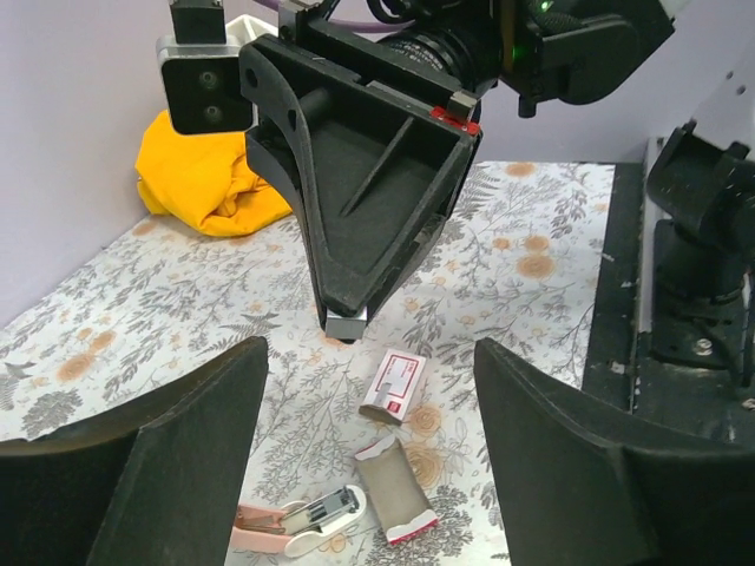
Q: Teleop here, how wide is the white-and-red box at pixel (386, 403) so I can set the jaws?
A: 3.8 centimetres
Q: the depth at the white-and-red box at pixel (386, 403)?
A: 38.7 centimetres
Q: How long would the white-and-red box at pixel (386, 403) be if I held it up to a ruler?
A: 6.7 centimetres
